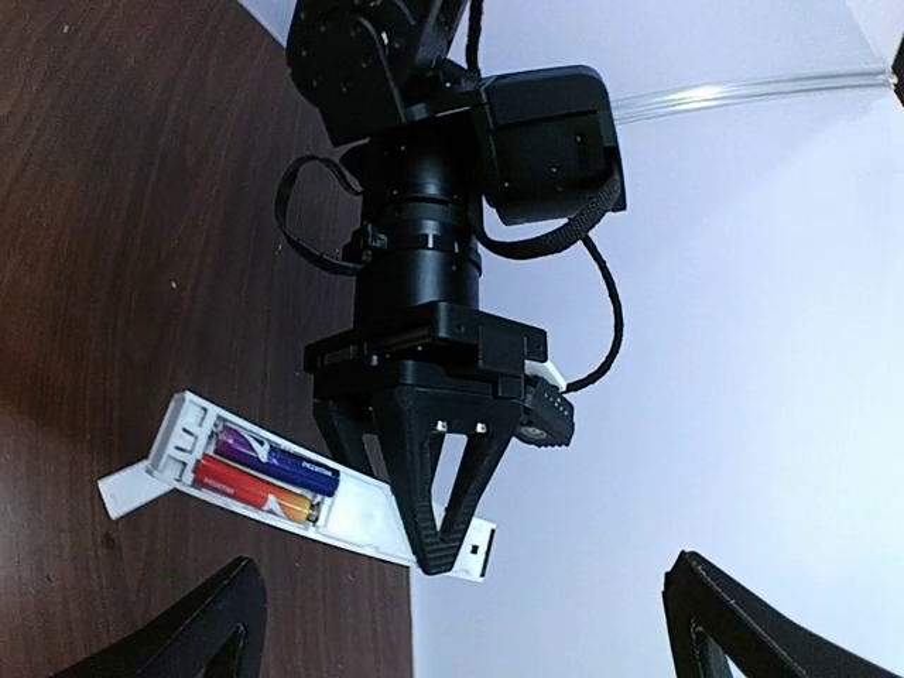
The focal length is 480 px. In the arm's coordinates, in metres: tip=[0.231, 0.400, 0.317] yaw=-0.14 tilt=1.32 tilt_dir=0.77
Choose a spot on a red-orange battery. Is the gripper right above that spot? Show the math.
Red-orange battery: at (215, 473)
Spot straight below the gripper: (23, 513)
Error right in the image ≈ -0.004 m
Error up in the image ≈ 0.029 m
Image right, in the arm's axes = (cos(yaw), sin(yaw)) = (cos(-0.14), sin(-0.14)) = (0.990, -0.140)
Image up, in the arm's axes = (-sin(yaw), cos(yaw)) = (0.140, 0.990)
Move = error right × image right + error up × image up = -0.004 × (0.990, -0.140) + 0.029 × (0.140, 0.990) = (0.000, 0.029) m
New position = tip + move = (0.231, 0.400) + (0.000, 0.029) = (0.231, 0.429) m
Length of the move = √(0.000² + 0.029²) = 0.029 m
Lined up (within 0.02 m)? 0.029 ≥ 0.02, so no
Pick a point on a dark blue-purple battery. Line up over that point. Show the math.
Dark blue-purple battery: at (287, 466)
Spot straight below the gripper: (23, 513)
Error right in the image ≈ 0.014 m
Error up in the image ≈ 0.034 m
Image right, in the arm's axes = (cos(yaw), sin(yaw)) = (cos(-0.14), sin(-0.14)) = (0.990, -0.140)
Image up, in the arm's axes = (-sin(yaw), cos(yaw)) = (0.140, 0.990)
Move = error right × image right + error up × image up = 0.014 × (0.990, -0.140) + 0.034 × (0.140, 0.990) = (0.019, 0.032) m
New position = tip + move = (0.231, 0.400) + (0.019, 0.032) = (0.250, 0.432) m
Length of the move = √(0.019² + 0.032²) = 0.037 m
Lined up already (within 0.02 m)? 0.037 ≥ 0.02, so no
